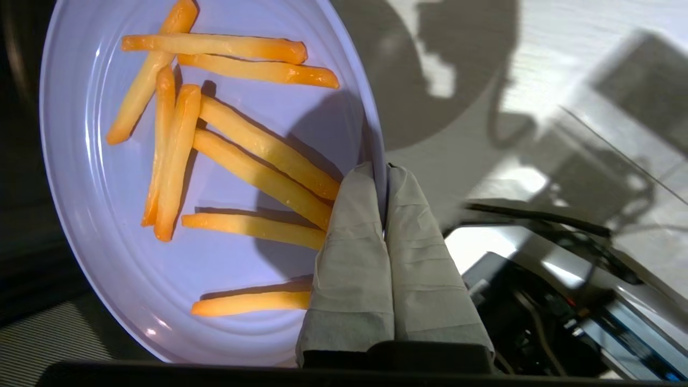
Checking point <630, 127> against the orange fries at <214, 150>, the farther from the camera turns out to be point <630, 127>.
